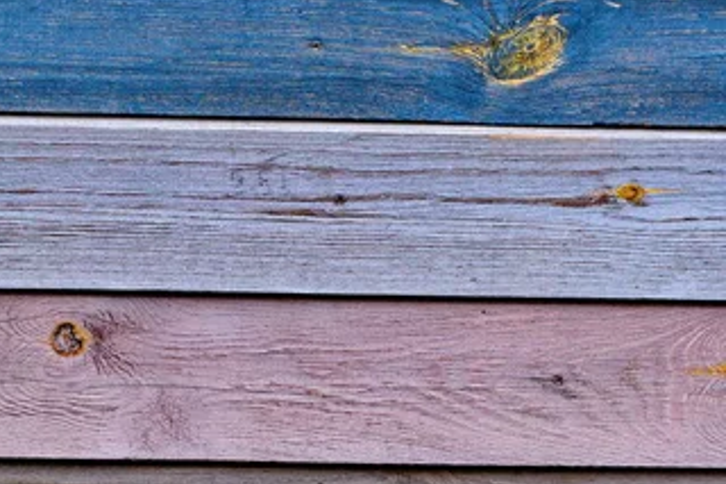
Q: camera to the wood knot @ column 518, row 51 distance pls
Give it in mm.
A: The wood knot @ column 518, row 51 sits about 993 mm away.
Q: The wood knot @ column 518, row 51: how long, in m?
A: Looks like 0.062 m.
